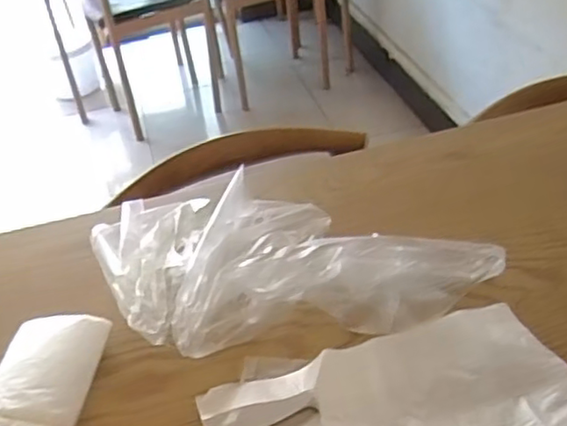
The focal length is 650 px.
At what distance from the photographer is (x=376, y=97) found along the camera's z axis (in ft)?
6.638

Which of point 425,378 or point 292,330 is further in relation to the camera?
point 292,330

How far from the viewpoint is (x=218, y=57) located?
2.122 meters

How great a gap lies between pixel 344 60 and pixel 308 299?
1.698 metres

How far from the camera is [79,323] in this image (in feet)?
1.710

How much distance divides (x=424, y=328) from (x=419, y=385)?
5.2 cm

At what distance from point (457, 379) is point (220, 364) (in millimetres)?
182

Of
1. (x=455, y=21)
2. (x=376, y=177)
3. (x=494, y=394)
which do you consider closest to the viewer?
(x=494, y=394)

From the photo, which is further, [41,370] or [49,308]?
[49,308]

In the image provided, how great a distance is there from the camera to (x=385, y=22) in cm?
207.0

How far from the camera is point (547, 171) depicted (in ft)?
2.353

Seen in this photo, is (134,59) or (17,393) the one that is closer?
(17,393)

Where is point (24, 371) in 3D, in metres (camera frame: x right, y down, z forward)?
(-0.195, 0.120, 0.483)

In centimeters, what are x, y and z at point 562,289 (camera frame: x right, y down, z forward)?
(23.5, 6.5, 54.1)

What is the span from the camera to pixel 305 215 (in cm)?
58.5

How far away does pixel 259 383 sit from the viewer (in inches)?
18.90

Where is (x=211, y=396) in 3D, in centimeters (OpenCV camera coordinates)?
(-5.2, 13.5, 46.7)

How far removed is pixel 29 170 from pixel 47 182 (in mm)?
111

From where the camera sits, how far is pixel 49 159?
2771 mm

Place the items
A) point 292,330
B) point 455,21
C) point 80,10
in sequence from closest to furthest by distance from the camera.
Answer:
point 292,330 < point 455,21 < point 80,10

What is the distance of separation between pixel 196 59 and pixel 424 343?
1948mm

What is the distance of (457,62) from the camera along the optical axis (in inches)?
69.13

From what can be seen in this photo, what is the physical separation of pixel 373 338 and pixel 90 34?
193.7 cm
